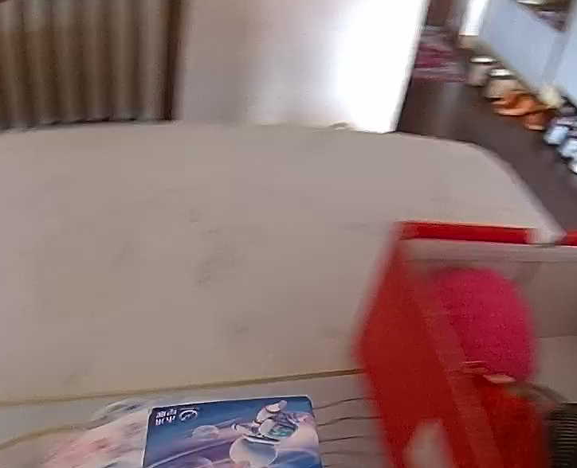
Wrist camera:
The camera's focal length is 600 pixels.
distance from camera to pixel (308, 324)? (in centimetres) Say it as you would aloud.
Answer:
forty centimetres
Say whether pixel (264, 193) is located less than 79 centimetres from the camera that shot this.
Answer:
yes
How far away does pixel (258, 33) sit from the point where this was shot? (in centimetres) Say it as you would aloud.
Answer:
one hundred twenty-three centimetres
